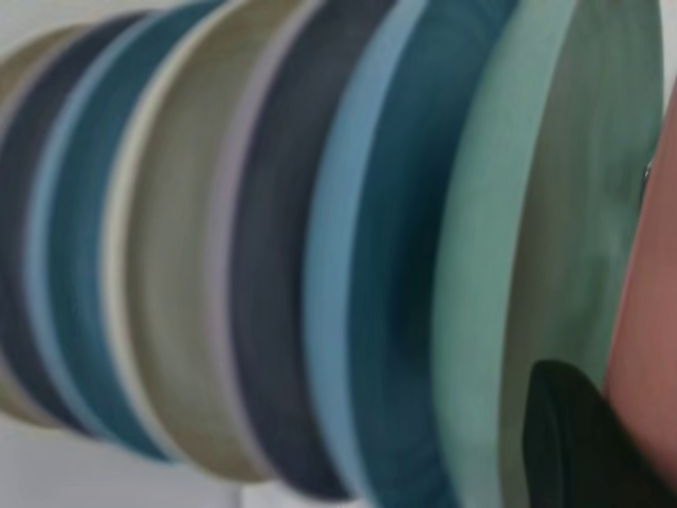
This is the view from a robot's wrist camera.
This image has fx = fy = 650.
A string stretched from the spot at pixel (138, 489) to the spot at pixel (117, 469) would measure two centimetres.
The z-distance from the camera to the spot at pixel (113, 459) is thirty-eight centimetres.
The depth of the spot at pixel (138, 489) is forty centimetres.
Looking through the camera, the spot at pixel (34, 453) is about thirty-five centimetres away.
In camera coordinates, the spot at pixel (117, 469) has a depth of thirty-nine centimetres.
